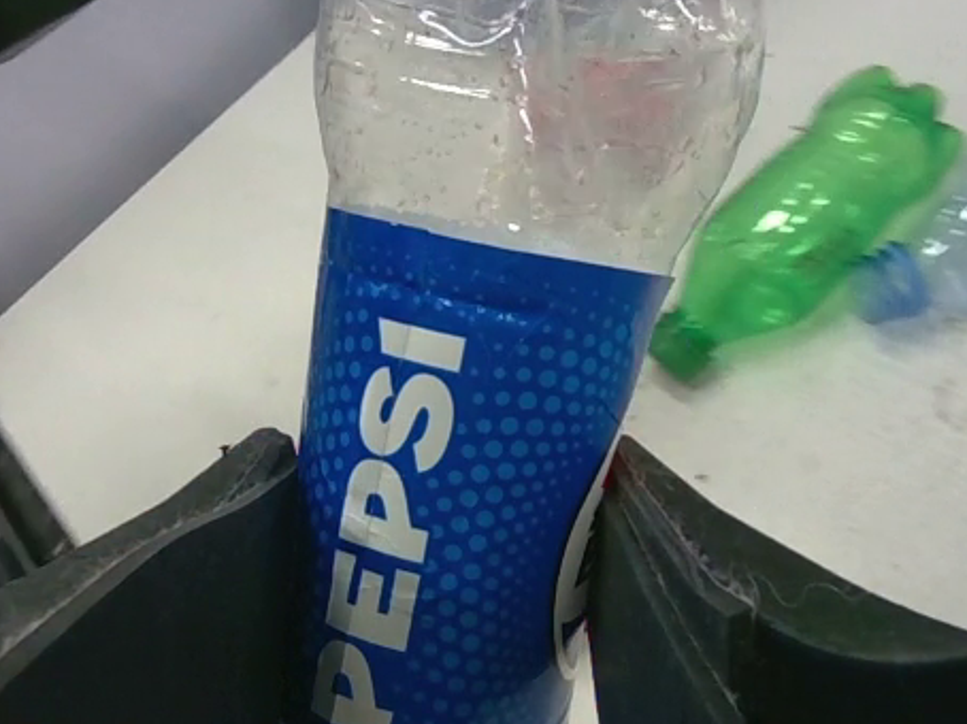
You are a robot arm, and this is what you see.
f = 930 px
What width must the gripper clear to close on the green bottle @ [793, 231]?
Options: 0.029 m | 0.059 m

0.059 m

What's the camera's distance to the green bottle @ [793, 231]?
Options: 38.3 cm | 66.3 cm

38.3 cm

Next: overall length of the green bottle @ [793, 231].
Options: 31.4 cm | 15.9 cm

15.9 cm

